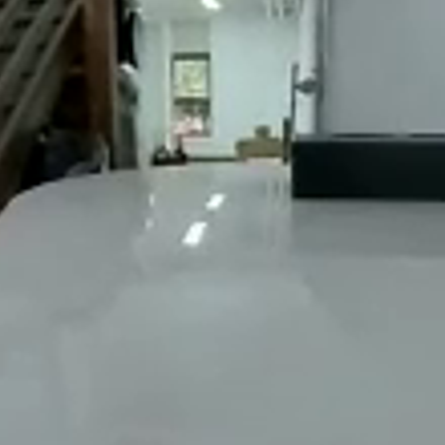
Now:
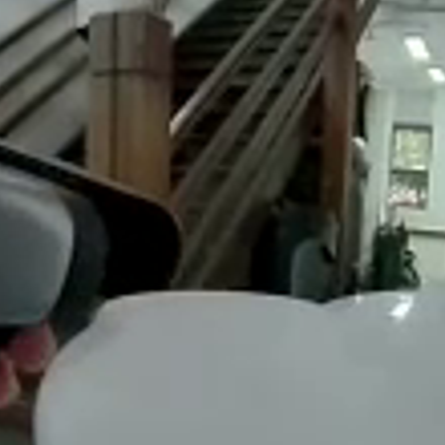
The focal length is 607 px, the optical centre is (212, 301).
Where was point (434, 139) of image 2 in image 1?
[213, 66]
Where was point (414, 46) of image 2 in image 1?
out of view
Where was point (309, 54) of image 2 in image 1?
out of view
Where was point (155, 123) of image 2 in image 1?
out of view
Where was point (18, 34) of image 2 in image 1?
out of view
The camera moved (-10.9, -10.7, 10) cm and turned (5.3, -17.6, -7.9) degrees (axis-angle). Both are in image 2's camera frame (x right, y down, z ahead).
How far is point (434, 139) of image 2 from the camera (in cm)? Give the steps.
Same point in image 1: (213, 66)
Lens distortion: too large to triangulate
Estimated depth ≈ 379.1 cm
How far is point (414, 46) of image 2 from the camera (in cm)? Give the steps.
Same point in image 1: out of view, so can't triangulate
Estimated depth ≈ 376.3 cm
